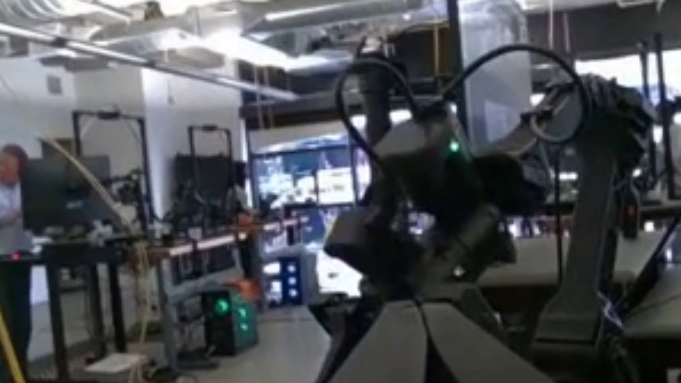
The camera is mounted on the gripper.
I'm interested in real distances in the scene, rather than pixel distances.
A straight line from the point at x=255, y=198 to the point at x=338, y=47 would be one hundred thirty-three centimetres long.
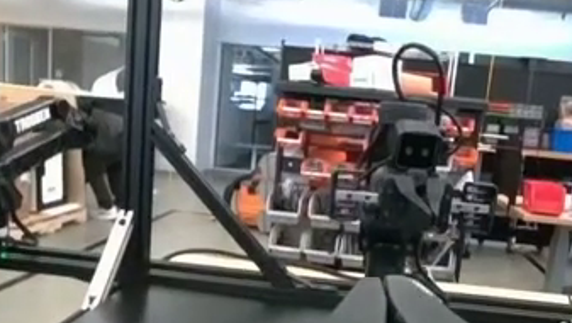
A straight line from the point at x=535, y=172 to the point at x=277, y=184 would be two hundred one centimetres long.
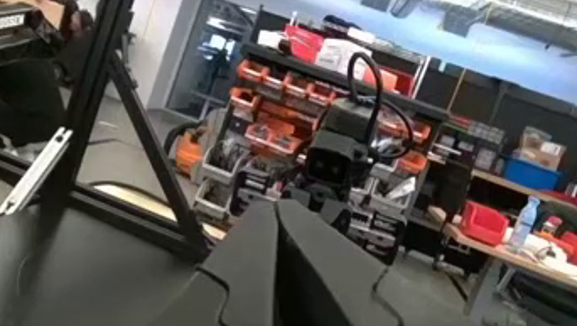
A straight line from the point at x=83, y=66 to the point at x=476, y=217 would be one hundred ninety-nine centimetres long.
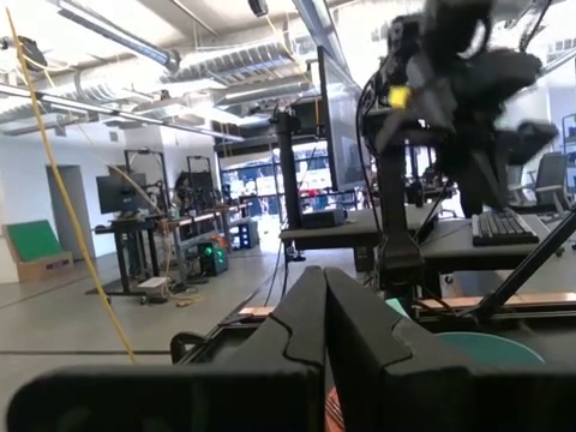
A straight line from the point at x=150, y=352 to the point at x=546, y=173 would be three hundred eighty-nine centimetres long.
